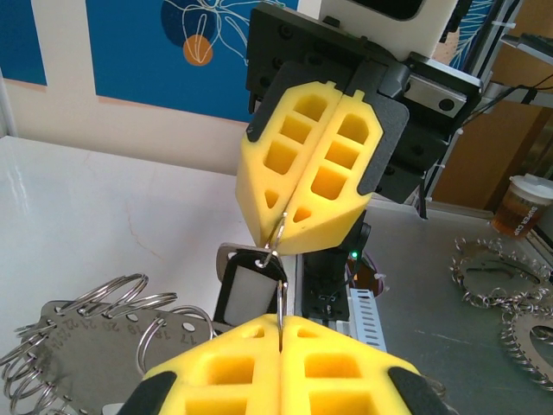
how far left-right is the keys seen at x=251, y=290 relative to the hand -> 1.1 centimetres left.
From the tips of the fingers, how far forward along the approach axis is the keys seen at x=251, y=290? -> 3.1 centimetres.
